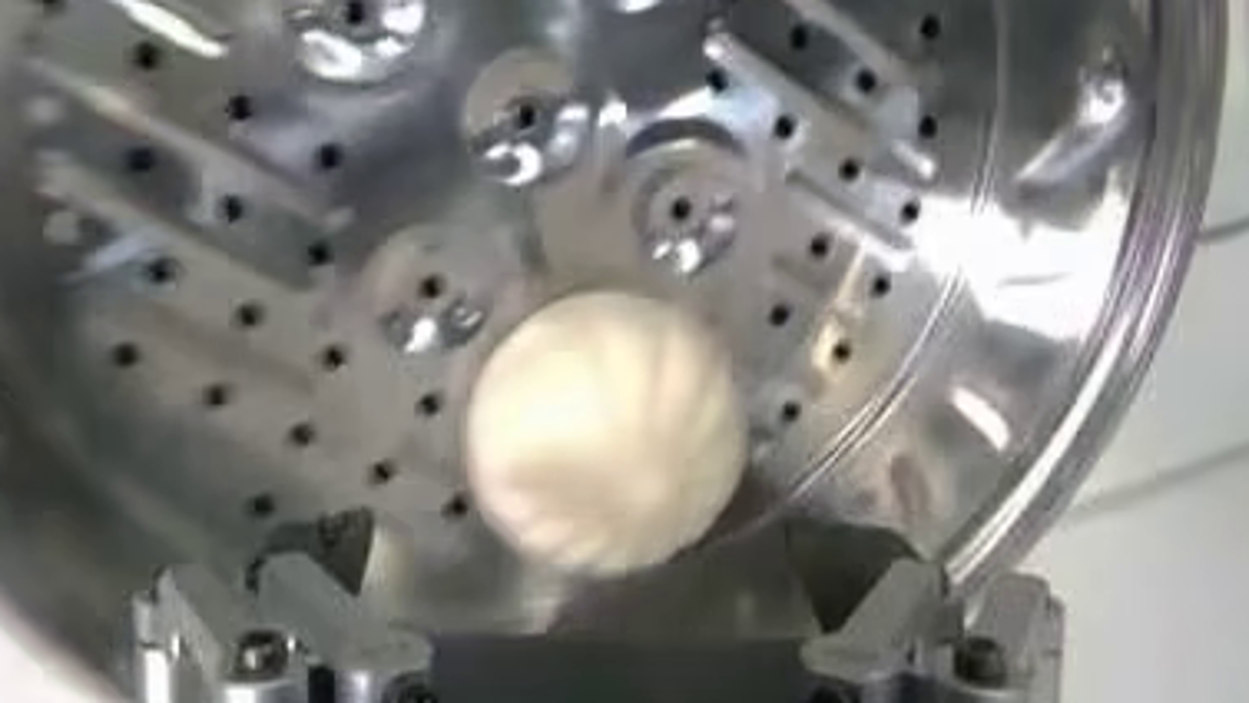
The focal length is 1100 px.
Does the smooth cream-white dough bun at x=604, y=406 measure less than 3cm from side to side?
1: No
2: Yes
1

